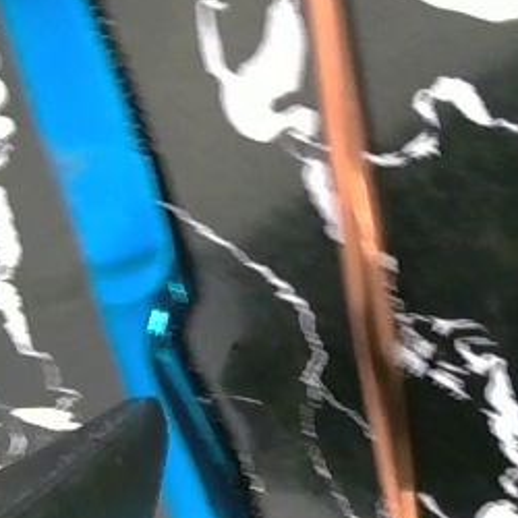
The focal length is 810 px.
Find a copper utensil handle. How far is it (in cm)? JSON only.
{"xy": [361, 233], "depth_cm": 15.8}
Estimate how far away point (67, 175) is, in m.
0.166
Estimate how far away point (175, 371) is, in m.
0.169
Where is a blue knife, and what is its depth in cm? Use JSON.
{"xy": [125, 274], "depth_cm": 16.7}
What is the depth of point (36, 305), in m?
0.176
